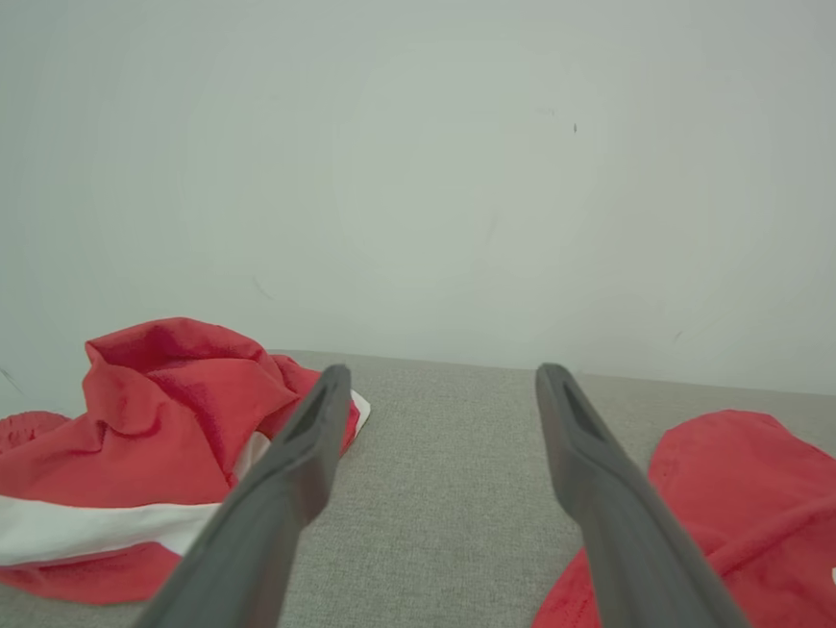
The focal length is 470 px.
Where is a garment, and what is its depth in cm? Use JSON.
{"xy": [85, 496], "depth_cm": 21.6}
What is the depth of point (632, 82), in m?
0.527
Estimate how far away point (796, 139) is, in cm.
53.5
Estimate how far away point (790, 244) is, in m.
0.579
